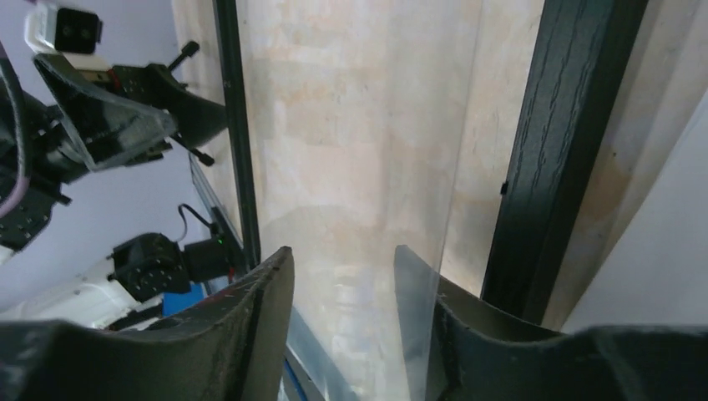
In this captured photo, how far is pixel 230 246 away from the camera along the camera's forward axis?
21.05 inches

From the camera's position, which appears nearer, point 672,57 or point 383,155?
point 672,57

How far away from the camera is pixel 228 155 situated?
46.1 cm

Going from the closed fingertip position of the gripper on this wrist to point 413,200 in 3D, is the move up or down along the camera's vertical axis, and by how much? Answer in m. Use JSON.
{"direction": "up", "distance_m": 0.021}

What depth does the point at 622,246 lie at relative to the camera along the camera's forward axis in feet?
0.31

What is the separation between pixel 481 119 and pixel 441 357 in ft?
0.27

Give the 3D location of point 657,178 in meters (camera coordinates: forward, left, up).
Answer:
(0.084, -0.071, 0.006)

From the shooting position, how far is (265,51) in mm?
279

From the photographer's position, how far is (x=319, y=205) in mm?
256

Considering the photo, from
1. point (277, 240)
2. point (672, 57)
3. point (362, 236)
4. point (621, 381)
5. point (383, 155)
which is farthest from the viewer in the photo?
point (277, 240)

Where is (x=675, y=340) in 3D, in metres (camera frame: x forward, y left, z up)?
(0.032, -0.029, -0.012)

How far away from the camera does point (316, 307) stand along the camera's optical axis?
30.6 centimetres

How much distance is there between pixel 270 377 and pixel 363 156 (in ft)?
0.40

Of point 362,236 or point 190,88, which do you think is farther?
point 190,88

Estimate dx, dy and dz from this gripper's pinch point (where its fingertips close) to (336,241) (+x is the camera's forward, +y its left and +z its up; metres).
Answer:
(0.095, 0.008, -0.005)

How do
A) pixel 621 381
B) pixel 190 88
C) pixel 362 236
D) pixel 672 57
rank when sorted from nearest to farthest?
pixel 621 381 < pixel 672 57 < pixel 362 236 < pixel 190 88

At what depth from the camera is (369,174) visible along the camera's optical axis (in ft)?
0.63

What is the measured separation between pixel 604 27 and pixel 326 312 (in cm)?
25.5

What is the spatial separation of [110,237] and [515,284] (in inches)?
33.53

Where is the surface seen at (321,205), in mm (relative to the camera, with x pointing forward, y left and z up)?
(253, 23, -1)

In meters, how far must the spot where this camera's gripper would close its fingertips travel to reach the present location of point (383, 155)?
0.06

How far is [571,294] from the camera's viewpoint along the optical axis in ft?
0.36

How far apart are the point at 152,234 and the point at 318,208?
14.35 inches

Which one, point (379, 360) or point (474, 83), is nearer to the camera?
point (474, 83)

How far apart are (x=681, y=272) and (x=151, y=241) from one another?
54.4 centimetres

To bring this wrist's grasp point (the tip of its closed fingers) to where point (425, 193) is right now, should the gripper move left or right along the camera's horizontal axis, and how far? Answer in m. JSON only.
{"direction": "right", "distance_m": 0.035}

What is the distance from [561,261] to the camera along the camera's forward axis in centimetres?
11.0
